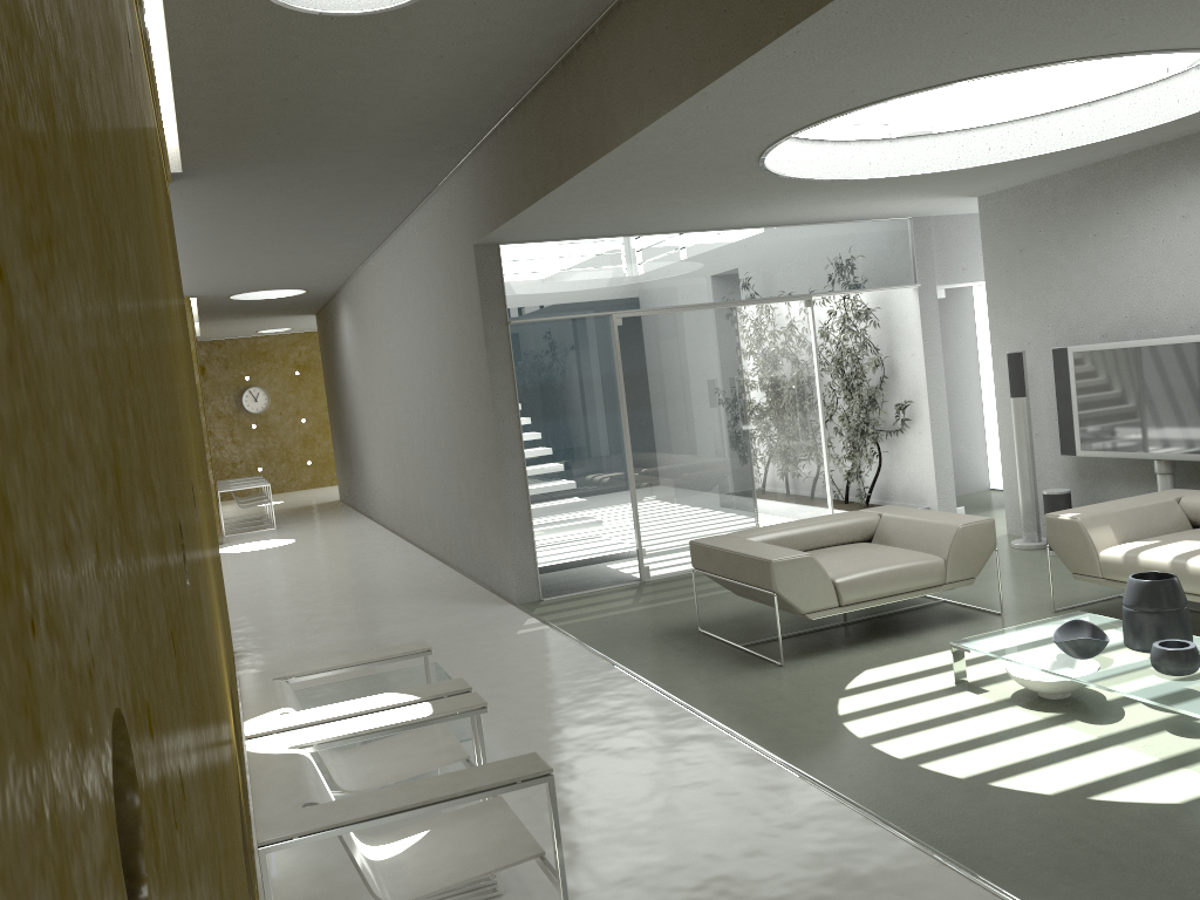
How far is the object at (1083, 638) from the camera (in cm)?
446.1
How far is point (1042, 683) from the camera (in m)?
4.542
